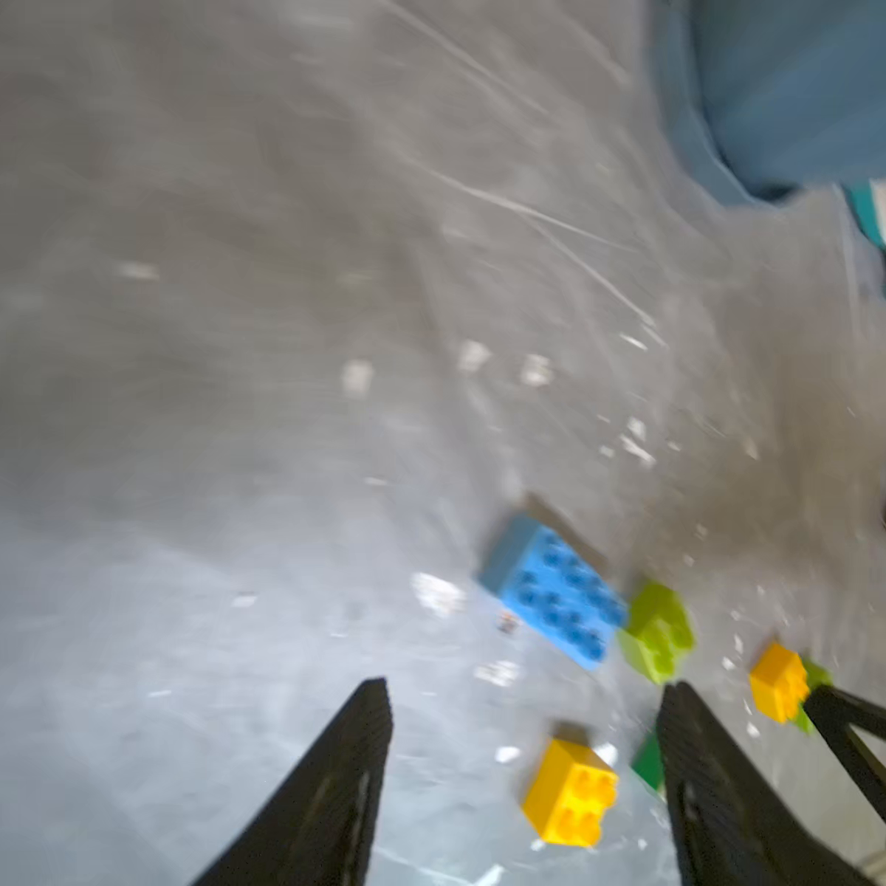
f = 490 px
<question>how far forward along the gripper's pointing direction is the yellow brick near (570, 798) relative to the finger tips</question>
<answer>0.06 m more.</answer>
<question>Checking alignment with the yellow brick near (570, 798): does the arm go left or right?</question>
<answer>It's right for the yellow brick near (570, 798).</answer>
